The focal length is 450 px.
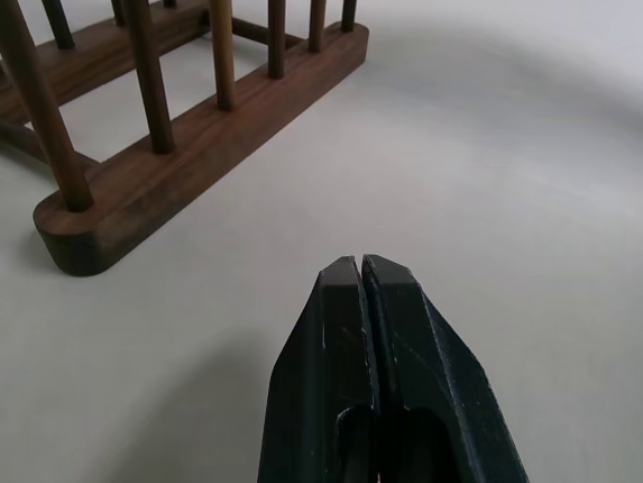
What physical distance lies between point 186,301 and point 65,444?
4.7 centimetres

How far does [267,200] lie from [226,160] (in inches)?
1.02

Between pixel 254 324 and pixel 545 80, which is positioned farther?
pixel 545 80

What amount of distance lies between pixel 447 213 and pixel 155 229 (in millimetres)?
107

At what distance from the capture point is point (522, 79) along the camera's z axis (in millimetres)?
258

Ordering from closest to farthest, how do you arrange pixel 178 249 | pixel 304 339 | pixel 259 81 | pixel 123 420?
pixel 304 339 < pixel 123 420 < pixel 178 249 < pixel 259 81

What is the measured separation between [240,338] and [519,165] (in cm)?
14.5

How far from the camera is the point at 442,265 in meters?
0.151

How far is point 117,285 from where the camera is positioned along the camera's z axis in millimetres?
135

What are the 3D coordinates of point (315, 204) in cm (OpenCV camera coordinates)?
(-0.2, -1.4, 16.8)

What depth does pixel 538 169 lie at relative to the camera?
19.5cm

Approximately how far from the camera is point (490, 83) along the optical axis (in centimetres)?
25.1

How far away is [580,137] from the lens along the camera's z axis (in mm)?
217

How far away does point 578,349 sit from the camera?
0.431 ft

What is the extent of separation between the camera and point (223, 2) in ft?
0.504

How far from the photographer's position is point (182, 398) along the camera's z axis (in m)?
0.111

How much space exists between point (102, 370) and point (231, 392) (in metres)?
0.034

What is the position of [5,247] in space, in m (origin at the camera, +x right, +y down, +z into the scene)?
(-0.102, 0.002, 0.141)

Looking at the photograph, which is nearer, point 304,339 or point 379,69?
point 304,339

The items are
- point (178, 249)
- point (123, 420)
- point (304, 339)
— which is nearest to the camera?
point (304, 339)

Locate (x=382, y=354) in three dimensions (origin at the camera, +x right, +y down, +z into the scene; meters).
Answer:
(0.009, 0.017, 0.067)

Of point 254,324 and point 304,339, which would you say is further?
point 254,324

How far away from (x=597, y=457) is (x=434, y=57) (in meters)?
0.230
